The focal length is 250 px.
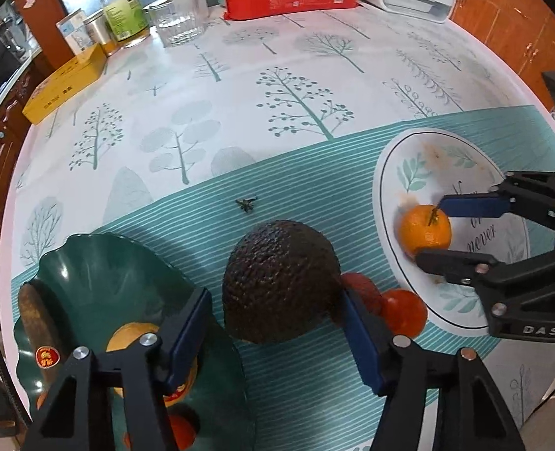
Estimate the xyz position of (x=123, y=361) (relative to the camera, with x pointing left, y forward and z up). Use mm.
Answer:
(49, 58, -43)

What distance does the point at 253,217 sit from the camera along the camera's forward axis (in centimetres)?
17.6

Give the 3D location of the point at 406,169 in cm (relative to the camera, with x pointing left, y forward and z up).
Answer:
(-11.3, 18.9, 4.9)

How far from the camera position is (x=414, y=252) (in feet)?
0.482

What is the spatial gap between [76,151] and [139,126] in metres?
0.098

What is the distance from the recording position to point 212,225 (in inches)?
6.87

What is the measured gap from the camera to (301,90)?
0.746 ft

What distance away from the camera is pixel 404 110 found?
21.8 cm

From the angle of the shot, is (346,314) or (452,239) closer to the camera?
(346,314)

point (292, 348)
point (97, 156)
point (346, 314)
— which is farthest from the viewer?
point (97, 156)

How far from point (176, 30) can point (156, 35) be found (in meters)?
0.102

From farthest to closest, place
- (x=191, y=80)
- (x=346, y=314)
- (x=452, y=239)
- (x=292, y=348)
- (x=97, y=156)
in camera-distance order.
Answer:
(x=191, y=80)
(x=97, y=156)
(x=452, y=239)
(x=292, y=348)
(x=346, y=314)

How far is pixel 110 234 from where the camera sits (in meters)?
0.143

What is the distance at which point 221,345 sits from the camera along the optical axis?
12.2 cm

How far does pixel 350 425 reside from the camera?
0.119 meters

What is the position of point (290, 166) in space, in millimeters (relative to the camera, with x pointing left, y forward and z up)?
(-10, 191, 46)

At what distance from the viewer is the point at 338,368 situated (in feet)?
0.446

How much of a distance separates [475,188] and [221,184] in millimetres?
238

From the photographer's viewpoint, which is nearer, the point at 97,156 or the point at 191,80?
the point at 97,156

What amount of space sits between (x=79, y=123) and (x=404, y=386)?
0.412 metres

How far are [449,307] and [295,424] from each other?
0.139m

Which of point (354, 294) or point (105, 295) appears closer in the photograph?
point (354, 294)

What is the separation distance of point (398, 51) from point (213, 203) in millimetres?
357
